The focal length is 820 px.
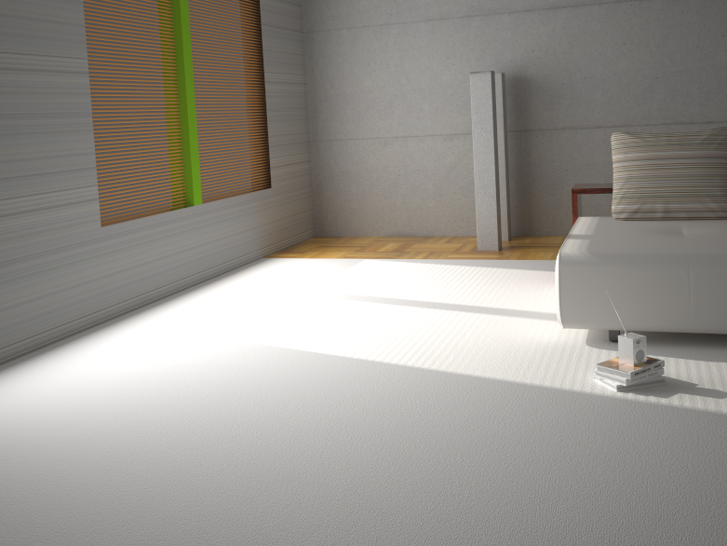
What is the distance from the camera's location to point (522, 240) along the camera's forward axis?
8.34 meters

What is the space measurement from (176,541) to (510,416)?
5.14 feet

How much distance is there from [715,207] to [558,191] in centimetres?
301

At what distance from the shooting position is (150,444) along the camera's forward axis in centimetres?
356

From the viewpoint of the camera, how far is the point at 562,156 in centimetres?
836

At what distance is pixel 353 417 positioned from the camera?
375cm

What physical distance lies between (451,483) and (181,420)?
1367 mm

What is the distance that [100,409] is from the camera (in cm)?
402

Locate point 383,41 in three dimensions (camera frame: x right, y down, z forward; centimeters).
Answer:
(21, -250, 872)

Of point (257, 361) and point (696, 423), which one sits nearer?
point (696, 423)

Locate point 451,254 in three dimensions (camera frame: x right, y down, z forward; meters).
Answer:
(0.83, -0.17, 7.76)

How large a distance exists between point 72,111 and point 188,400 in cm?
237

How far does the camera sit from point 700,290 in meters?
4.41

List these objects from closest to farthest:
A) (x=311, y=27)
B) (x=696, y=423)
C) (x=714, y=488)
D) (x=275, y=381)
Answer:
(x=714, y=488) → (x=696, y=423) → (x=275, y=381) → (x=311, y=27)

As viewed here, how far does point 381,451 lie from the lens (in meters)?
3.38

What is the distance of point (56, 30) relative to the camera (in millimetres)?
5163

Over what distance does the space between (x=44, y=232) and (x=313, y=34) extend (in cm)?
472

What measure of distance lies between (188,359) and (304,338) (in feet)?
2.38

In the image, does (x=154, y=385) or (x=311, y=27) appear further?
(x=311, y=27)

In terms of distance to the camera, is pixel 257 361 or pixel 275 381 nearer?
pixel 275 381

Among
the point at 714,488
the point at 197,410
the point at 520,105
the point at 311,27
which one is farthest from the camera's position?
the point at 311,27

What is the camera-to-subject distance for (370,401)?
3.95 metres

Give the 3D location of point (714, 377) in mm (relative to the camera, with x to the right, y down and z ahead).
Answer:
(1667, 490, 4040)
